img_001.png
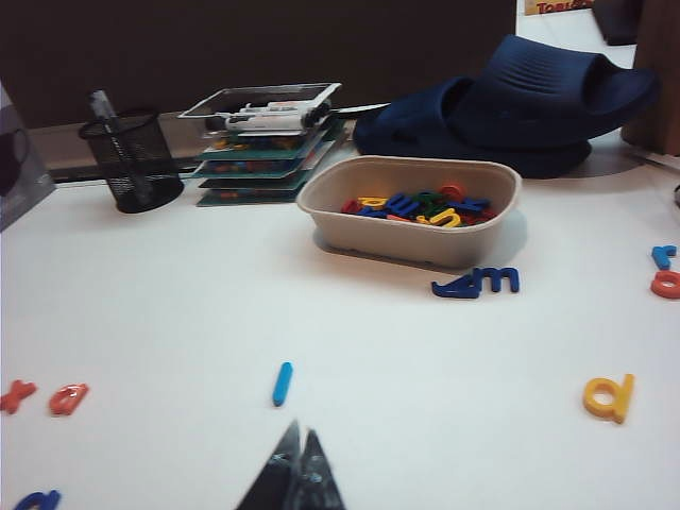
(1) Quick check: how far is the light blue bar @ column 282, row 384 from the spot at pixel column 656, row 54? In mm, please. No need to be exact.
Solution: 450 millimeters
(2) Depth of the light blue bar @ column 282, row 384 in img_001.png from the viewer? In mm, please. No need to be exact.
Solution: 315 millimeters
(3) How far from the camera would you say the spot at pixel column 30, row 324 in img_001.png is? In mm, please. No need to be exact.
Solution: 429 millimeters
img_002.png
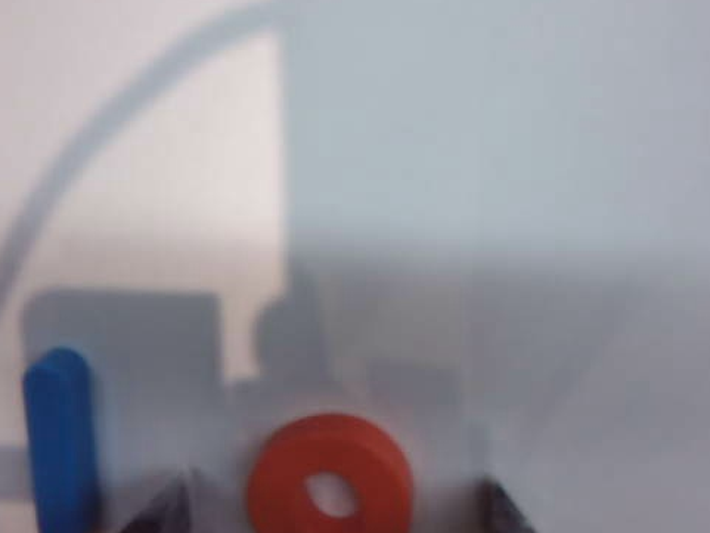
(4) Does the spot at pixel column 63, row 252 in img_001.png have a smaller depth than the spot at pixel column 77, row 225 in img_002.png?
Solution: no
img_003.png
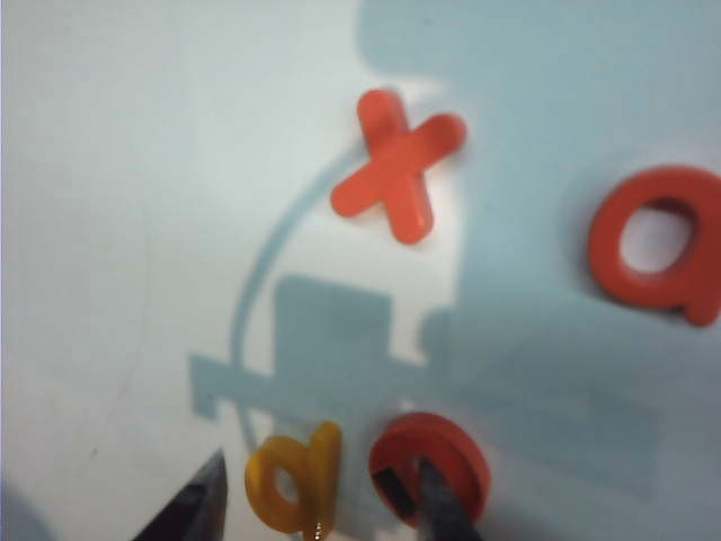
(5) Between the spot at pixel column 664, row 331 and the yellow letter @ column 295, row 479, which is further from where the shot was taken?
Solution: the yellow letter @ column 295, row 479
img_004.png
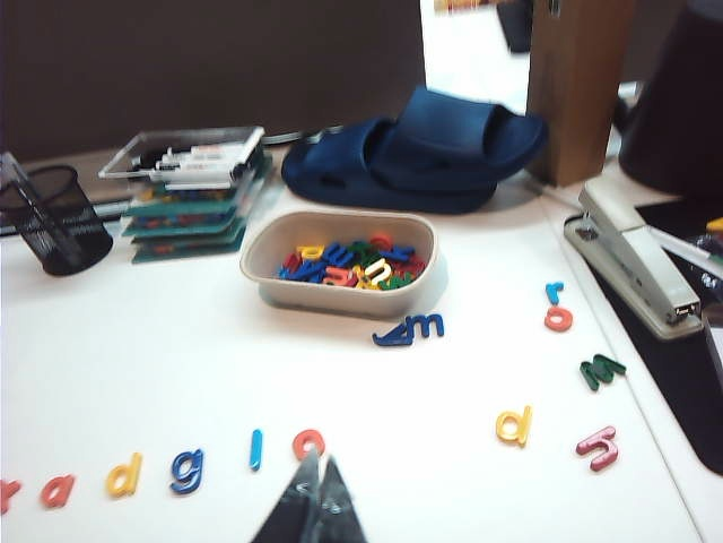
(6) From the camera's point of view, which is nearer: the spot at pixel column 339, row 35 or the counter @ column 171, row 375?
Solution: the counter @ column 171, row 375
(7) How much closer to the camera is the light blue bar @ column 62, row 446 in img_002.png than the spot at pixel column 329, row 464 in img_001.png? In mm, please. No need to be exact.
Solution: 162 millimeters
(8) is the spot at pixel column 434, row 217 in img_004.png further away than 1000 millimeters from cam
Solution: no
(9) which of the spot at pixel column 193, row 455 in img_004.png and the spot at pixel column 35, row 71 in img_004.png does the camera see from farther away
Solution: the spot at pixel column 35, row 71 in img_004.png
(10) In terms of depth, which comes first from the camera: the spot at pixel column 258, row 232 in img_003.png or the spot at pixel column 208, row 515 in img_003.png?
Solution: the spot at pixel column 208, row 515 in img_003.png
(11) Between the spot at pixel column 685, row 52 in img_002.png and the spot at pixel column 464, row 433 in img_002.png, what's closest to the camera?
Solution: the spot at pixel column 685, row 52 in img_002.png
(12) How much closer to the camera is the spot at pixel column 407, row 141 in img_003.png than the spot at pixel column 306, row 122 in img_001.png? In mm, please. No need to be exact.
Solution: 460 millimeters
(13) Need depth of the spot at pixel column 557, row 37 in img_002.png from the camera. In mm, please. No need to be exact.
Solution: 82 millimeters
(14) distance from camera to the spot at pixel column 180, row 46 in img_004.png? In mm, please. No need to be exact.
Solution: 653 millimeters
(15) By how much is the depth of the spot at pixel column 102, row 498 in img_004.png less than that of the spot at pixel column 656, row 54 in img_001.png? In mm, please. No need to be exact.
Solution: 64 millimeters
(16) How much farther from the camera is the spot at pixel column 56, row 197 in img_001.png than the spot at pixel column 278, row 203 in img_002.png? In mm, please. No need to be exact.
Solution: 574 millimeters
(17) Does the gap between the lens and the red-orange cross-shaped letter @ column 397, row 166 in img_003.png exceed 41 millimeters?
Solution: yes
